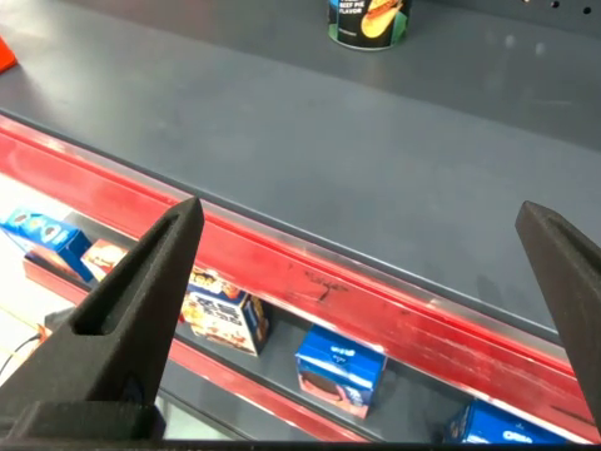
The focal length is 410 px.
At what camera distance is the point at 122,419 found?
6.3cm

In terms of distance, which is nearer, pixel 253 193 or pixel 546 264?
pixel 546 264

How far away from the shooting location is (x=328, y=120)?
298 mm

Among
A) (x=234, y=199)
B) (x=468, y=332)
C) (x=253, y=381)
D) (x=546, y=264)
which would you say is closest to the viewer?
(x=546, y=264)

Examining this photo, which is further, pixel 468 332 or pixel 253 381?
pixel 253 381

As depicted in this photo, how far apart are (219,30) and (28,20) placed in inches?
6.99

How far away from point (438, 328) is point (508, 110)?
185mm

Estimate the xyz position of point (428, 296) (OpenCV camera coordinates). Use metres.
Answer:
(0.070, 0.038, 0.217)

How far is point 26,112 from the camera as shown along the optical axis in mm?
309

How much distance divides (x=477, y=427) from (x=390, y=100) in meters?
0.311

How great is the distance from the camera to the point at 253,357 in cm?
56.8

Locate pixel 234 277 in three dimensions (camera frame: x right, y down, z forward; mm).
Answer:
(-41, 33, 265)

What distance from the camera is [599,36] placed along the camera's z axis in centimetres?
33.3

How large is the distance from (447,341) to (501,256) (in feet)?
0.191

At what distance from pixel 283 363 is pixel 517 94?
430mm

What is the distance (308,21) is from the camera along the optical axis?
14.94 inches

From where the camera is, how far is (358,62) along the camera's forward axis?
1.113ft

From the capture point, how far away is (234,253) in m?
0.257

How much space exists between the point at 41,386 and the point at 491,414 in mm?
417

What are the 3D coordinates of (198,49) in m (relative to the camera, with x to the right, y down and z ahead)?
(-0.086, -0.151, 0.357)

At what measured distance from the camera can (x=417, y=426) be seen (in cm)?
48.9

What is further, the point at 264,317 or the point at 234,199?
the point at 264,317

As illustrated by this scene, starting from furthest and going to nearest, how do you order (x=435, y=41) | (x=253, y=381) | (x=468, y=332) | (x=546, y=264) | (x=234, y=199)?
(x=253, y=381), (x=435, y=41), (x=234, y=199), (x=468, y=332), (x=546, y=264)
